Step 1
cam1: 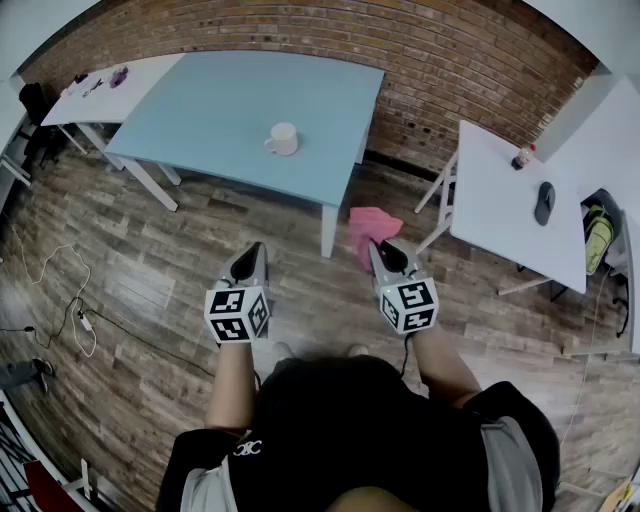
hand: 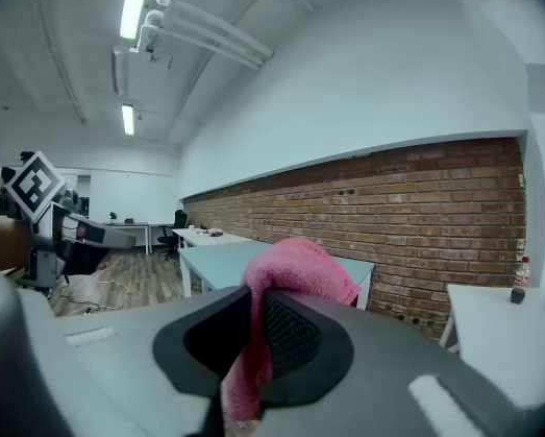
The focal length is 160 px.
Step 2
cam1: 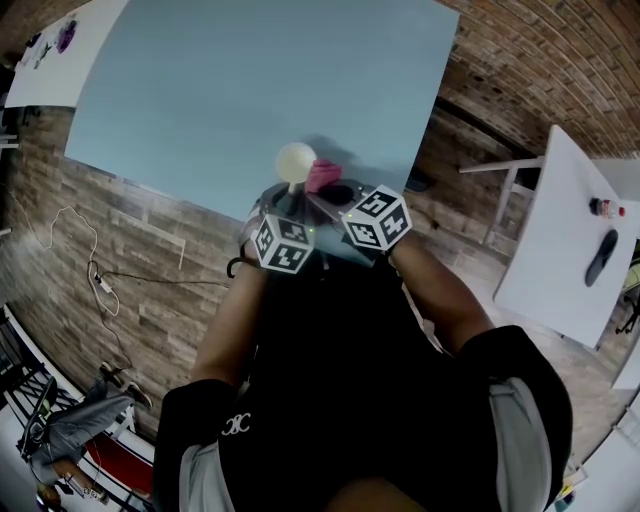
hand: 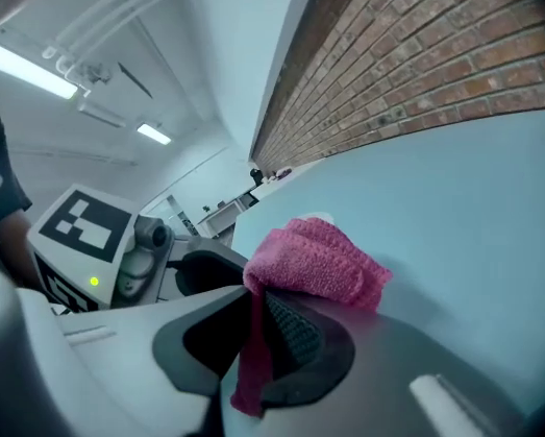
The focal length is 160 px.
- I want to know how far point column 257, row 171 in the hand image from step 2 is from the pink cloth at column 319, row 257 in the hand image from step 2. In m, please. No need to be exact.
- About 3.8 m
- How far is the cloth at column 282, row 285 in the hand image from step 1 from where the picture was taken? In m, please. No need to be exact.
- About 0.1 m
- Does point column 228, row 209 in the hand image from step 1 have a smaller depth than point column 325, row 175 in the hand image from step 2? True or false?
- False
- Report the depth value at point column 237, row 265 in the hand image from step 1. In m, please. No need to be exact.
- About 0.9 m
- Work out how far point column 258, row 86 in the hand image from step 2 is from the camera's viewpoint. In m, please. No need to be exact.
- About 0.9 m
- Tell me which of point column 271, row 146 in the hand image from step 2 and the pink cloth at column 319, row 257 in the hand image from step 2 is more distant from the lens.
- Point column 271, row 146 in the hand image from step 2
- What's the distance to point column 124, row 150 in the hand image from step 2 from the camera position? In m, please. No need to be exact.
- About 2.6 m
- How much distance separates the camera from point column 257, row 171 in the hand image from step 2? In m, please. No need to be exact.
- About 3.7 m
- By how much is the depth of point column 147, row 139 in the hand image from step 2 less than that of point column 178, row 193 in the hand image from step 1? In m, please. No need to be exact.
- 1.2 m
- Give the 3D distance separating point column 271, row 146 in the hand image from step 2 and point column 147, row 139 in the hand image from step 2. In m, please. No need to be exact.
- About 3.3 m
